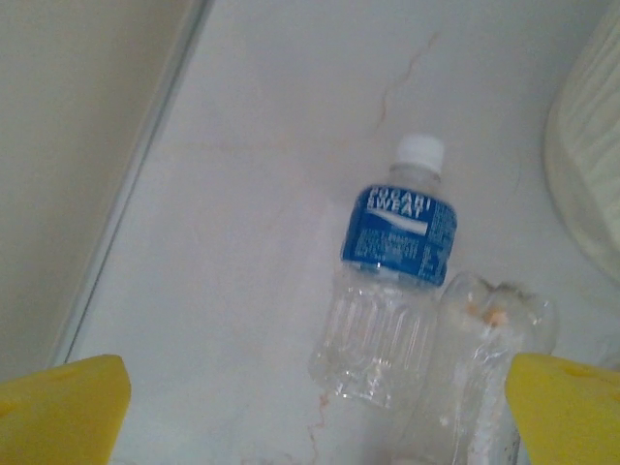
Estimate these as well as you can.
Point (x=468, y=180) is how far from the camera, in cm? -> Somewhere near 26.5 cm.
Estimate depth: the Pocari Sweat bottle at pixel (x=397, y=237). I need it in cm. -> Estimated at 20.6 cm.
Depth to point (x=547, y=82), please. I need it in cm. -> Approximately 26.7 cm.
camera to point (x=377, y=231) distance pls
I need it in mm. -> I'd estimate 211 mm.
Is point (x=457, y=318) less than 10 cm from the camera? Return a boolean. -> False
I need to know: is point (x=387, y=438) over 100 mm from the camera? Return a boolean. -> True
